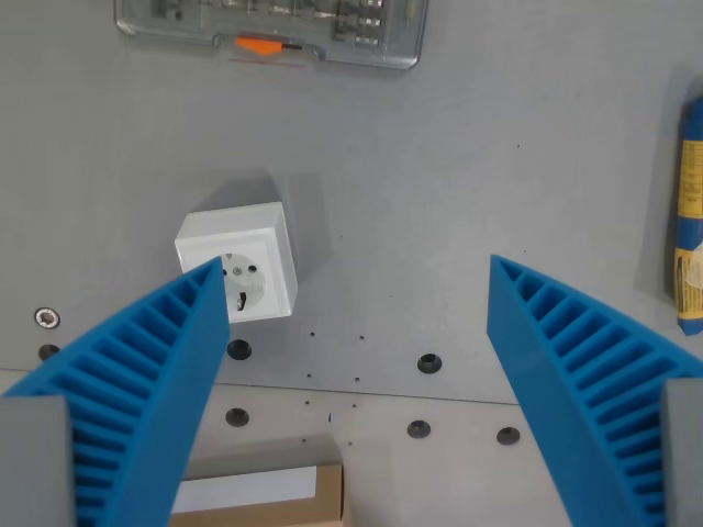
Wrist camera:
Could you tell me how far apart the white socket at pixel x=237, y=264 and the spot at pixel x=120, y=96 really are, in centimeters? No need to be exact. Digits only. -> 12
How far apart are the spot at pixel x=639, y=212 and the spot at pixel x=80, y=291 in real space, point to point, in centimeters? No need to be exact. Digits only. -> 38
Compute the depth of the spot at pixel x=80, y=291 in camera coordinates. Report lengths in centimeters. No need to be exact. Digits only. -> 46
I'd like the distance from the camera to the white socket at pixel x=237, y=264. Report lengths in centimeters. No need to be exact. Digits only. -> 42
Guess how far the spot at pixel x=107, y=184 is from the lens. Report lengths in centimeters. No need to be exact. Digits only. -> 43
